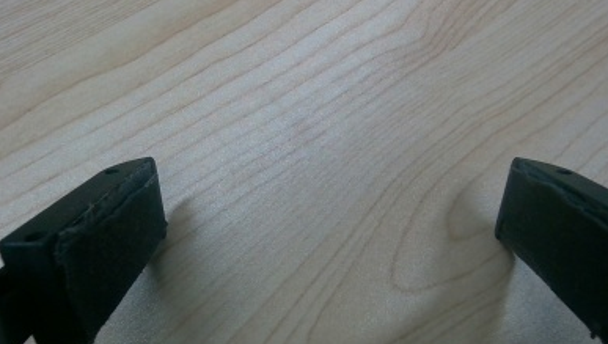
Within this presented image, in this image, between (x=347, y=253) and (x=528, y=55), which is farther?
(x=528, y=55)

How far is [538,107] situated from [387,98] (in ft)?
0.18

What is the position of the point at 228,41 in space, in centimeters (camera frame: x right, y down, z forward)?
(-2.9, -5.0, 13.0)

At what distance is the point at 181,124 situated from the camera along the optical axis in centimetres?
11.8

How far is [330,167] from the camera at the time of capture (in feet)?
0.37

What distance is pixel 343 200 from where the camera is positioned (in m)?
0.11

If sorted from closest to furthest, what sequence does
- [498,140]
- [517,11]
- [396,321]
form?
1. [396,321]
2. [498,140]
3. [517,11]

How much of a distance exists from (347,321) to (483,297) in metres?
0.04

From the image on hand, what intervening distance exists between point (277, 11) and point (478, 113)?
0.09 meters

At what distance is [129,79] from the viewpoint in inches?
4.87

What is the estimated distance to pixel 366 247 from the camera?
10.4 cm

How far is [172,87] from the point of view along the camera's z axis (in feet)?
0.40

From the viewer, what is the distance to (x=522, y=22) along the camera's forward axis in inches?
5.38

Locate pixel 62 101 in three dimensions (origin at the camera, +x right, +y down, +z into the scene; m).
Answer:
(-0.085, -0.025, 0.120)

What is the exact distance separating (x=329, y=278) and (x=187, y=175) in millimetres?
56

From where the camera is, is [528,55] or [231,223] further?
[528,55]

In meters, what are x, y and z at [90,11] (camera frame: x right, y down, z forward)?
(-0.085, -0.064, 0.136)

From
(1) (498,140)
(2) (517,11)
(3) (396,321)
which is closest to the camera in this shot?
(3) (396,321)

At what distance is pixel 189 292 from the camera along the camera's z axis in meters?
0.10

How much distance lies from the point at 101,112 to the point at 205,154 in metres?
0.04

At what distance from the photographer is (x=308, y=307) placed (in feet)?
0.32

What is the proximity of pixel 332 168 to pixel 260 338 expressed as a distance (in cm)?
5.6

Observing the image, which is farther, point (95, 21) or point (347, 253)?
point (95, 21)
